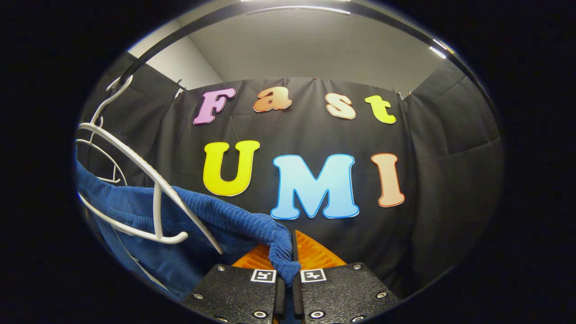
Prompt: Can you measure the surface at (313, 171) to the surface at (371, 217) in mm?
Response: The distance is about 331 millimetres.

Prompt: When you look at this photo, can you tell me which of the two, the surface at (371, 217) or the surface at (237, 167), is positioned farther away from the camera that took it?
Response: The surface at (237, 167) lies farther out.

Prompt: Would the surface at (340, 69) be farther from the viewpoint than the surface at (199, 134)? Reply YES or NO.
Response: YES

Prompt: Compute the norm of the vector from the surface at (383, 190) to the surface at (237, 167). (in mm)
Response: Somewhere around 647 millimetres.

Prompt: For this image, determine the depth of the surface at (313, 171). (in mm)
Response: Depth: 568 millimetres.

